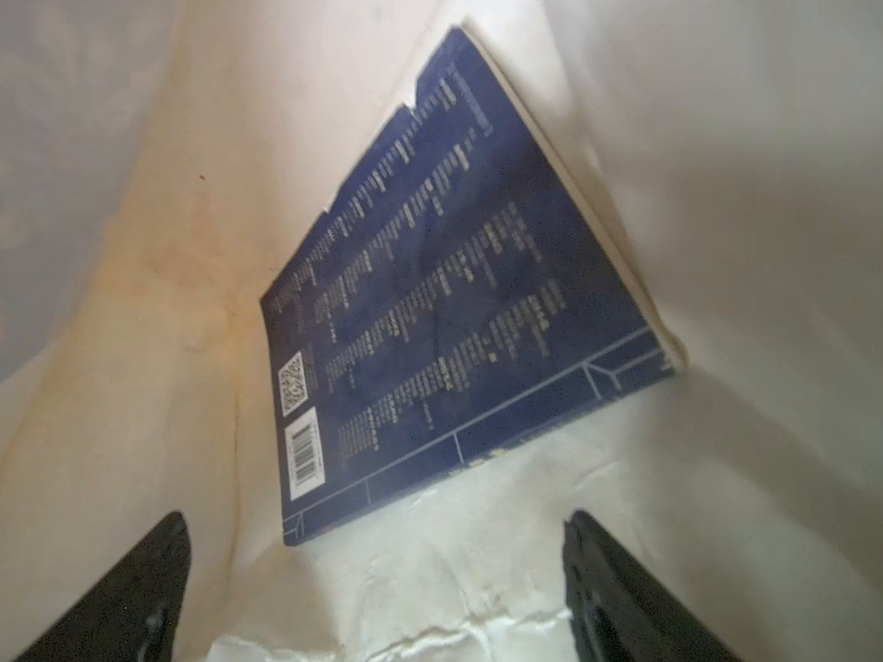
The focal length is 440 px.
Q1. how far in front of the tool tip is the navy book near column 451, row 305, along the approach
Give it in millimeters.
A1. 69 millimeters

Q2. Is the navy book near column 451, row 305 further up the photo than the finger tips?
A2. yes

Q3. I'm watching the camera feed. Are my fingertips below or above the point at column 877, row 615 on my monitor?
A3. above

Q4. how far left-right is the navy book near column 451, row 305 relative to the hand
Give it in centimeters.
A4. 2.5 centimeters right

